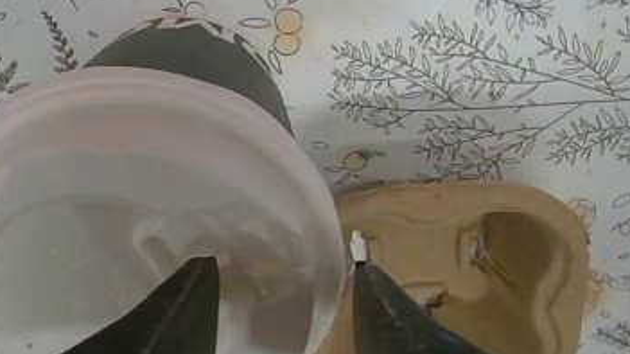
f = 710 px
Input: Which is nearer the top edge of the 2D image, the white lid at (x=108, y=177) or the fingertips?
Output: the white lid at (x=108, y=177)
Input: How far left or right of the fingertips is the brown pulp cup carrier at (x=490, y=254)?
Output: right 7.7 centimetres
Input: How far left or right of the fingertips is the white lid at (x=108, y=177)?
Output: left 3.4 centimetres
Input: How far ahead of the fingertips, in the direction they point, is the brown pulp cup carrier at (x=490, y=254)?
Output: 7.3 centimetres
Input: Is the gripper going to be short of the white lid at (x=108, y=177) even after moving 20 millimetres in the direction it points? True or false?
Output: false
